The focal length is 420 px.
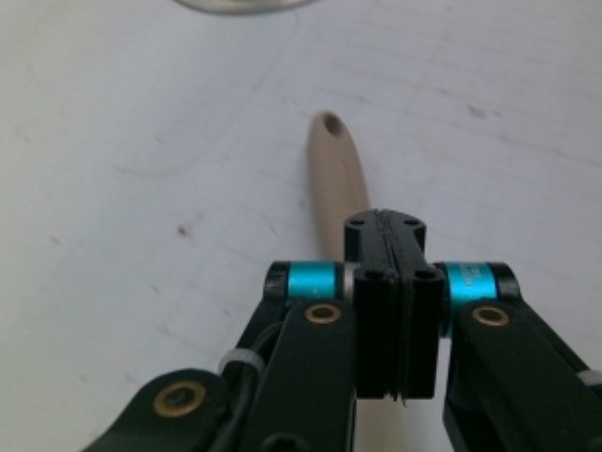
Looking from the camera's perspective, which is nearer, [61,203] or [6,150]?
[61,203]

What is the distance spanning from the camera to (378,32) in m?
0.238

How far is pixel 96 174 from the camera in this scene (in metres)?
0.207

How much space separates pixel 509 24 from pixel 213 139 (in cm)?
17.5

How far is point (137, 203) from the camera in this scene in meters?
0.194

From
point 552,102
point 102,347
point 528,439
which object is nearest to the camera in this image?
point 528,439

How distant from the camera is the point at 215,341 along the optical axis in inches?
6.07

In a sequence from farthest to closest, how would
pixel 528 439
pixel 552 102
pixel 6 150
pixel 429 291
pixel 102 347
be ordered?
1. pixel 6 150
2. pixel 552 102
3. pixel 102 347
4. pixel 429 291
5. pixel 528 439

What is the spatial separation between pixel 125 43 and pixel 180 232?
0.150m

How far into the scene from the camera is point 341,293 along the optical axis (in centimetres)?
7.3

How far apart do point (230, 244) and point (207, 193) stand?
0.030 m

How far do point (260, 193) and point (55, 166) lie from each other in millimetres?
105

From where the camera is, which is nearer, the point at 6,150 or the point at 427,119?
the point at 427,119

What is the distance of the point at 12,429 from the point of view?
0.148 metres

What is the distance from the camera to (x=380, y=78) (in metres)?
0.216

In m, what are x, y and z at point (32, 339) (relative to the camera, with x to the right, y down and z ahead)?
(-0.100, 0.042, 0.165)

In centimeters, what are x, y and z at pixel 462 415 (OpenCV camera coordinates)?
(2.6, 3.0, 6.4)

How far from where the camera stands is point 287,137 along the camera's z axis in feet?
0.665

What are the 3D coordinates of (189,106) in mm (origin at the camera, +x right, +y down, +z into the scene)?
(-57, -62, 225)

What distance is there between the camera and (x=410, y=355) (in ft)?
0.232

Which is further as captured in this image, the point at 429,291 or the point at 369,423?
the point at 369,423

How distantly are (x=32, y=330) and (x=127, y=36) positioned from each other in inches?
7.34

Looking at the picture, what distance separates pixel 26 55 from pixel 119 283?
18.6cm
